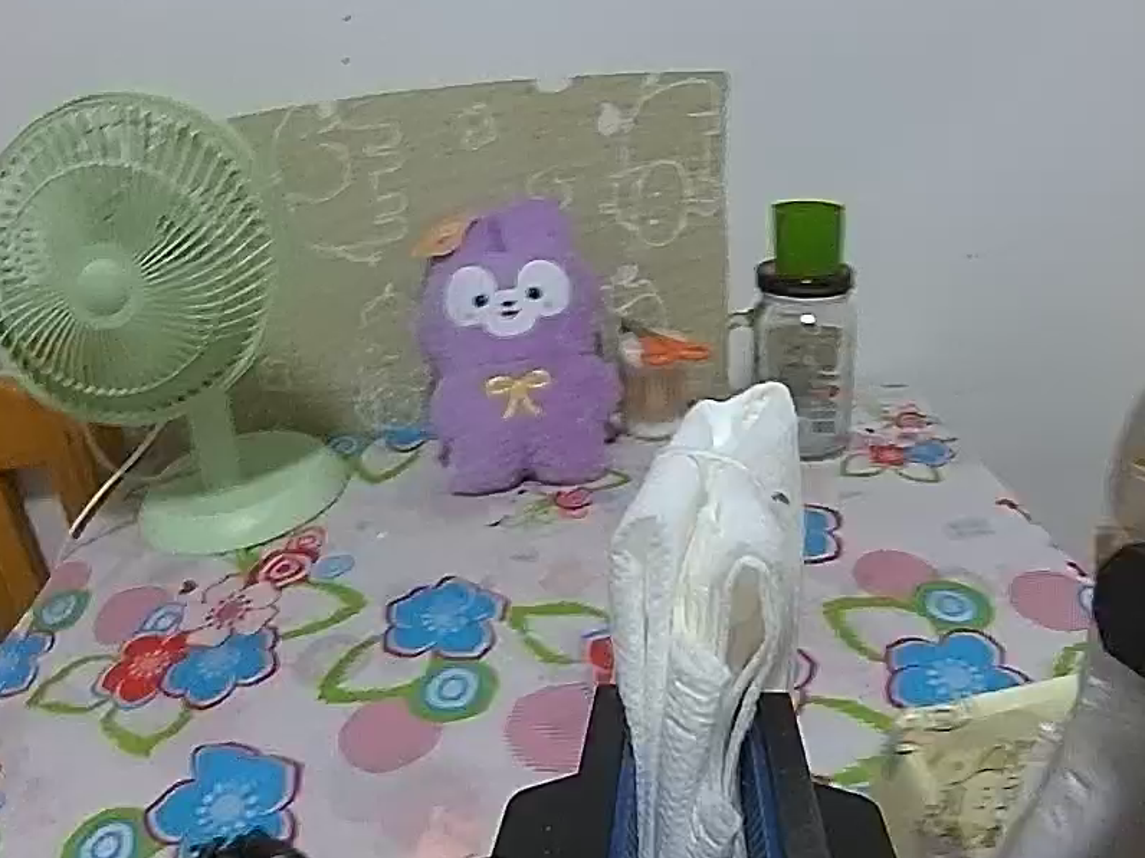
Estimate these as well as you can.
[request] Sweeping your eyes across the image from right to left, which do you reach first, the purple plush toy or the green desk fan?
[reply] The purple plush toy.
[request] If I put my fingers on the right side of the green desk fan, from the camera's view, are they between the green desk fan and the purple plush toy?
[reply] Yes.
